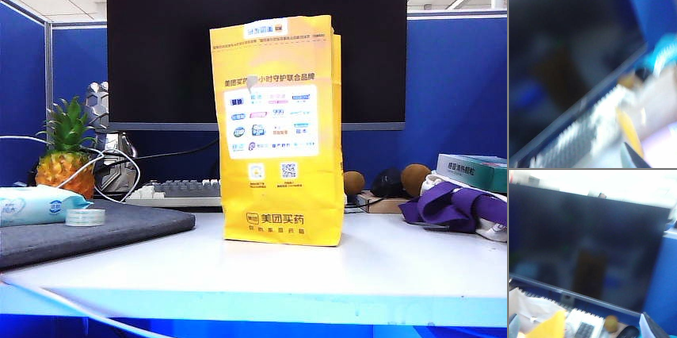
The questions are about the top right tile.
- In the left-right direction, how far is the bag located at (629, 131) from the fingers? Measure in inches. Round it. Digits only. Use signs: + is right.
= +4
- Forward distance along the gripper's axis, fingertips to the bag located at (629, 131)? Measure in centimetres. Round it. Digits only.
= 16
